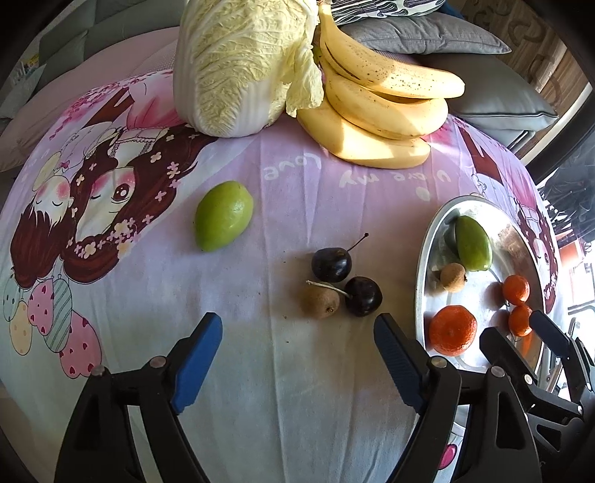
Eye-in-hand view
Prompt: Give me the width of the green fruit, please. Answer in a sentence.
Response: The width of the green fruit is 5.0 cm.

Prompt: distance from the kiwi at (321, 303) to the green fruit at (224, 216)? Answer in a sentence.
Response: A string stretched from the kiwi to the green fruit would measure 8.5 cm.

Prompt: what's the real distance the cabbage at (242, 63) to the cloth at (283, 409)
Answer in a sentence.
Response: The actual distance between the cabbage and the cloth is close to 23.2 cm.

